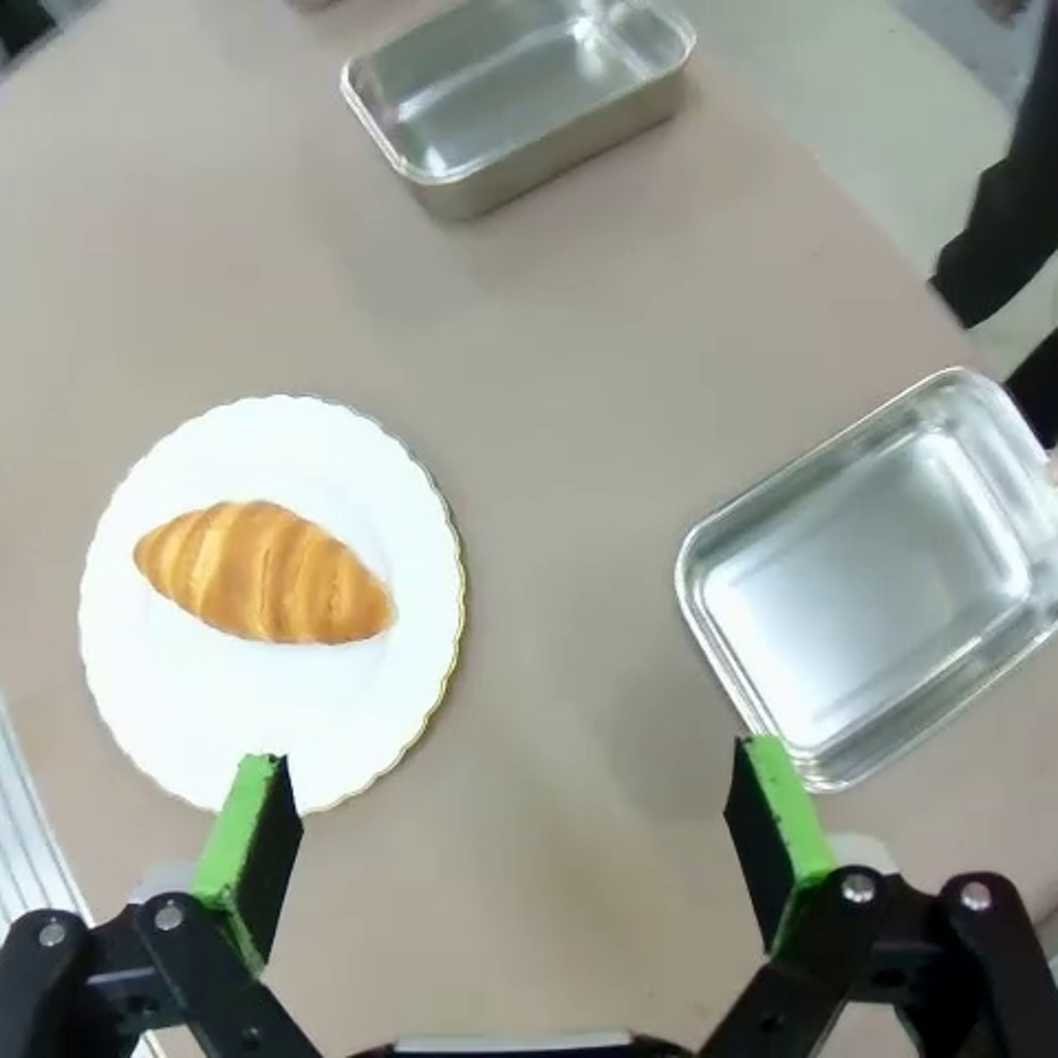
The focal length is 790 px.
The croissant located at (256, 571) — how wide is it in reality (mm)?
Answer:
70mm
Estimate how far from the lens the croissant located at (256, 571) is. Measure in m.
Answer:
0.373m
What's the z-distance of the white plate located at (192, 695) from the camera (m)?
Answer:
0.407m
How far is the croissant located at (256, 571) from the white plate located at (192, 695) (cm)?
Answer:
9.0cm
